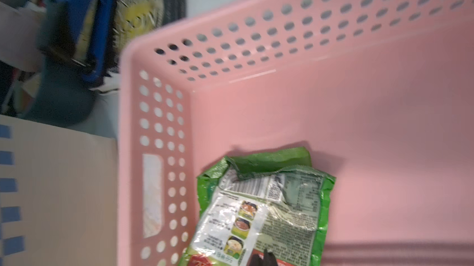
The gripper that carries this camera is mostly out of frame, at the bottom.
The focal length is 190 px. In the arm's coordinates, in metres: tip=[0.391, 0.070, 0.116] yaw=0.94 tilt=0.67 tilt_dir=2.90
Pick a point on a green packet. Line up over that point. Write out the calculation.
Green packet: at (264, 194)
Where the gripper would land: (285, 226)
Error right in the image ≈ -0.019 m
Error up in the image ≈ 0.027 m
Image right, in the arm's axes = (cos(yaw), sin(yaw)) = (cos(0.94), sin(0.94)) = (0.590, 0.808)
Image up, in the arm's axes = (-sin(yaw), cos(yaw)) = (-0.808, 0.590)
Move = error right × image right + error up × image up = -0.019 × (0.590, 0.808) + 0.027 × (-0.808, 0.590) = (-0.033, 0.001) m
Goal = tip + move = (0.391, 0.070) + (-0.033, 0.001) = (0.358, 0.071) m
Distance to move = √((-0.033)² + 0.001²) = 0.033 m
Lined up before the move (within 0.02 m)? 0.033 ≥ 0.02, so no
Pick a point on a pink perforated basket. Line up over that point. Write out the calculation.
Pink perforated basket: at (375, 73)
Where the gripper would land: (285, 226)
Error right in the image ≈ 0.087 m
Error up in the image ≈ 0.137 m
Image right, in the arm's axes = (cos(yaw), sin(yaw)) = (cos(0.94), sin(0.94)) = (0.590, 0.808)
Image up, in the arm's axes = (-sin(yaw), cos(yaw)) = (-0.808, 0.590)
Move = error right × image right + error up × image up = 0.087 × (0.590, 0.808) + 0.137 × (-0.808, 0.590) = (-0.059, 0.151) m
Goal = tip + move = (0.391, 0.070) + (-0.059, 0.151) = (0.332, 0.221) m
Distance to move = √((-0.059)² + 0.151²) = 0.162 m
Lined up before the move (within 0.02 m)? 0.162 ≥ 0.02, so no
